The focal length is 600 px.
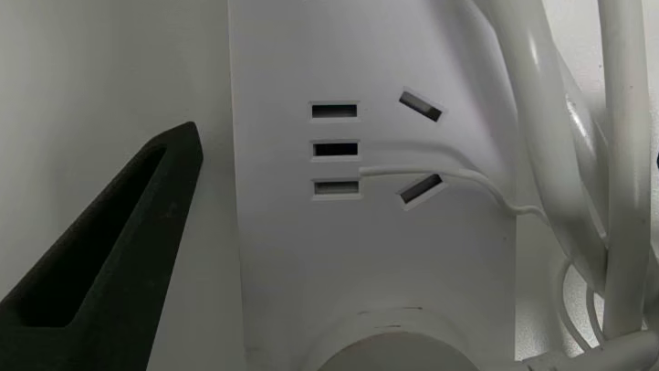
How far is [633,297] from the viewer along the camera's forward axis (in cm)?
11.6

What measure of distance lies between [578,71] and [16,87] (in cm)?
13.4

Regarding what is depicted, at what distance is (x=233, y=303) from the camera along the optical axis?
0.146 meters

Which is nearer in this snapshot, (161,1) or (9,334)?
(9,334)

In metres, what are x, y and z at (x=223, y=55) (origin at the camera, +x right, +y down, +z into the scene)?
(-0.025, -0.031, 0.143)

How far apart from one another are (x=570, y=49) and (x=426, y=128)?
5.9cm

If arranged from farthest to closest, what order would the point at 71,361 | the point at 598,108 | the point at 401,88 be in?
the point at 598,108, the point at 401,88, the point at 71,361

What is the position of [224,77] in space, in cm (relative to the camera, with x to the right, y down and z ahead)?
(-2.5, -2.6, 14.4)

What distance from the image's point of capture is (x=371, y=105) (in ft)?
0.351

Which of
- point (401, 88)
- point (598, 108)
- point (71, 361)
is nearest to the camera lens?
point (71, 361)

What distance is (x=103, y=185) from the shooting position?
14.5 cm

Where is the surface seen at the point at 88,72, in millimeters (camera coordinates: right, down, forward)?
(-56, -27, 144)

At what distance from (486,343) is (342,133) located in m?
0.048

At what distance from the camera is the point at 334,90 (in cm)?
10.7

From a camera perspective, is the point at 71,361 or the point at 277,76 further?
the point at 277,76

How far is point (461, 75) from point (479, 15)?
1.2 cm

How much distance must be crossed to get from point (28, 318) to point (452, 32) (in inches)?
3.18

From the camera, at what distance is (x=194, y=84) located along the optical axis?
5.68 inches

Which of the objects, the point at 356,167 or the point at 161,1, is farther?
the point at 161,1

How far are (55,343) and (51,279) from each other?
14 millimetres

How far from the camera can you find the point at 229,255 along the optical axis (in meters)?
0.145

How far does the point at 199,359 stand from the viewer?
0.482 ft

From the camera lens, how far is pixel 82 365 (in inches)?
3.08
